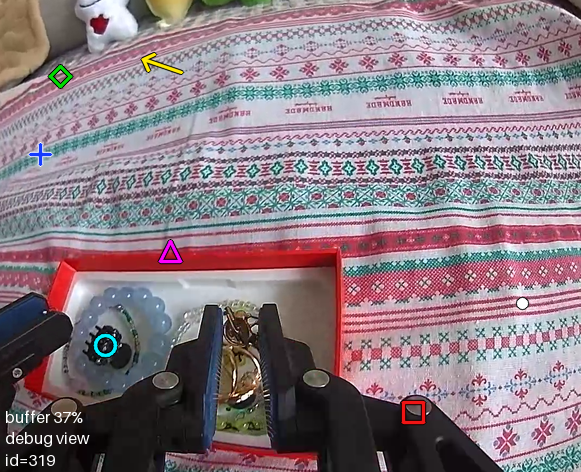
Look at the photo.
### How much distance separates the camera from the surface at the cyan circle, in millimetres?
153

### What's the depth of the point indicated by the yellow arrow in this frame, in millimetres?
338

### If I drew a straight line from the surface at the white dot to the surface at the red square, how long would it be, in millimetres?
147

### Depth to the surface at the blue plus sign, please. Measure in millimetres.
341

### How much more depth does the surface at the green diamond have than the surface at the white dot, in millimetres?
206

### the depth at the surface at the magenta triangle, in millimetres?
228

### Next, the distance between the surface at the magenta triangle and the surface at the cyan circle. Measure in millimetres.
90

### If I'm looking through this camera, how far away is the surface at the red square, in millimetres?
68

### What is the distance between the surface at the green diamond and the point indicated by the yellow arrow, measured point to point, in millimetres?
168

